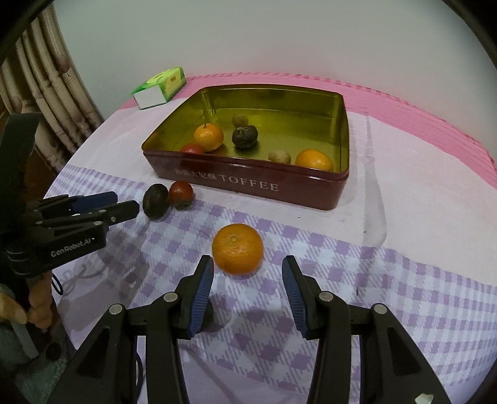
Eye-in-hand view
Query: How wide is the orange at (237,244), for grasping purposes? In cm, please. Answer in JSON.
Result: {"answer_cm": 4.0}
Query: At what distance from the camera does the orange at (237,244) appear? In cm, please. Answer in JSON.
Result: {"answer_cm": 14.2}
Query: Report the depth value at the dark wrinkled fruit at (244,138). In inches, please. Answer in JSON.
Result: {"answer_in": 9.0}
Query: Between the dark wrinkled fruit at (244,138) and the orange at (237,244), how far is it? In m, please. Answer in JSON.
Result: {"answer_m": 0.145}
